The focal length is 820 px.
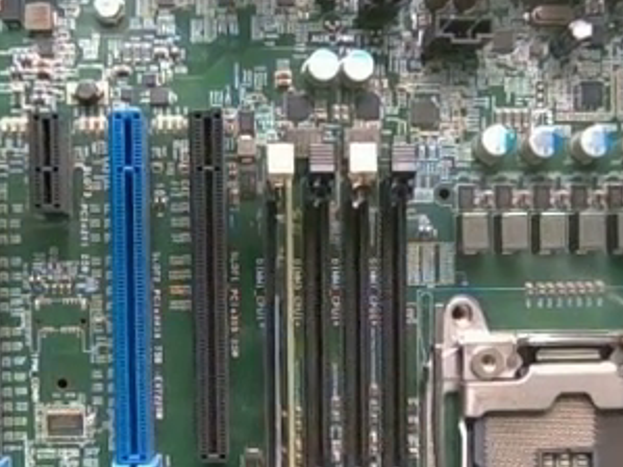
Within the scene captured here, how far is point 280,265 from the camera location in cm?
21.8

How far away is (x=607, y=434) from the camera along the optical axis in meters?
0.223

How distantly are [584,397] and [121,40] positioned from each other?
0.157 metres

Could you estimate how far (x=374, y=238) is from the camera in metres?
0.223

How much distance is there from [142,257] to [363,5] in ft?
0.286

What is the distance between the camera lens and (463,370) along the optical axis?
22.0cm

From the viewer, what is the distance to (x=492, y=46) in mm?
230

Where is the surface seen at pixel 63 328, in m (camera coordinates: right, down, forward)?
(-0.066, 0.025, 0.214)

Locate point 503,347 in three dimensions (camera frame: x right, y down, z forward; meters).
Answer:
(0.051, 0.030, 0.220)

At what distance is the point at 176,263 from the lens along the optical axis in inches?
8.60

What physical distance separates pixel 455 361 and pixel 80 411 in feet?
0.334

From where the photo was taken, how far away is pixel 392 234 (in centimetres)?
22.3

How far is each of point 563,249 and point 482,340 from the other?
0.108ft

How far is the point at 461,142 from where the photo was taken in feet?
0.748

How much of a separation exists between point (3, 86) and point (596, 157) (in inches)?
6.23

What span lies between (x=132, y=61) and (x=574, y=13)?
0.120 metres

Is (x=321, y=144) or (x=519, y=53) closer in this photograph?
(x=321, y=144)

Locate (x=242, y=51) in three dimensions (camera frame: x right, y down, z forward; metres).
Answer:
(-0.019, -0.048, 0.224)

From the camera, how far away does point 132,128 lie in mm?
210
